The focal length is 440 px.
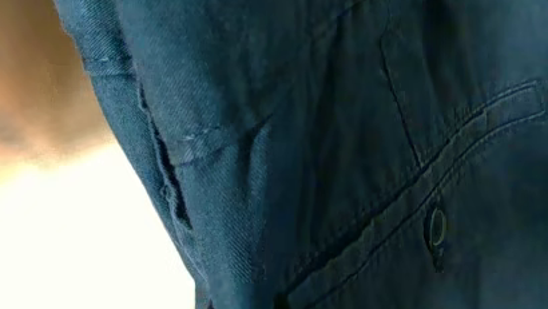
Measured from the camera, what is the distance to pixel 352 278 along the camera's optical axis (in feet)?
0.44

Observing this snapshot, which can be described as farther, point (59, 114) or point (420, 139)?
point (59, 114)

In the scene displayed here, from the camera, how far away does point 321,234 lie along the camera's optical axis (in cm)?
13.3

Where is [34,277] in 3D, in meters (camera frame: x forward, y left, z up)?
(0.232, 0.135, -0.069)

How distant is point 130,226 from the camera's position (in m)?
0.22

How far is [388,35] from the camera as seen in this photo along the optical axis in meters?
0.14

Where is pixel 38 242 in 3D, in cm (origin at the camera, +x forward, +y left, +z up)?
(23.0, 13.1, -4.9)

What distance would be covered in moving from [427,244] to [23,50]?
218 mm

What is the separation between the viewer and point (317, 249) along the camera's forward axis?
0.13 m

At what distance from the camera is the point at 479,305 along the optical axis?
139 millimetres

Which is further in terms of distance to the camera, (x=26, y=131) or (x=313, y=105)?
(x=26, y=131)

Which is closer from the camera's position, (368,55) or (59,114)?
(368,55)

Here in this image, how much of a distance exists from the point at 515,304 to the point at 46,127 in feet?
0.74

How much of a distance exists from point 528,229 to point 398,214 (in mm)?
41

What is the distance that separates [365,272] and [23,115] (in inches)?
7.73

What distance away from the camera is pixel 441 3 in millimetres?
140

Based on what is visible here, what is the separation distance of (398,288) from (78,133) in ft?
0.57

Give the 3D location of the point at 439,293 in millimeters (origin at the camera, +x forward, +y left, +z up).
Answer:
(140, -53, -45)

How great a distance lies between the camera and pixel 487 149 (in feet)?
0.46

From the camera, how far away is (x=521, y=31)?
139 millimetres

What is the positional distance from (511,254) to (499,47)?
65 mm
